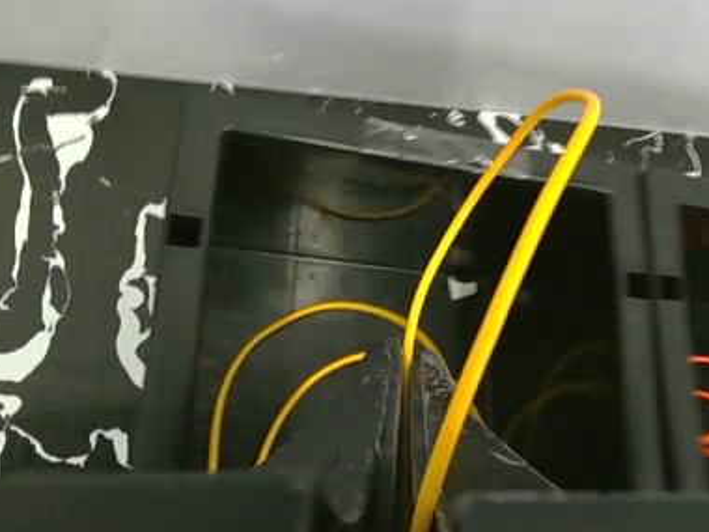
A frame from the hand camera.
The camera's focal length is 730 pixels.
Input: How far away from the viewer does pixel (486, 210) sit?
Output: 200 mm
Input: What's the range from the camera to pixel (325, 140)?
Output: 170 mm
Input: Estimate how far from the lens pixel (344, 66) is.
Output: 250 mm
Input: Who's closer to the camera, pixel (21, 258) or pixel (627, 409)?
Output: pixel (627, 409)
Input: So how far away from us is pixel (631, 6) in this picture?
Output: 221 mm
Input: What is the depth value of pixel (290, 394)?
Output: 227 mm
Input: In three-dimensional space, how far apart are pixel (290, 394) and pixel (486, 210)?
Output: 83 mm
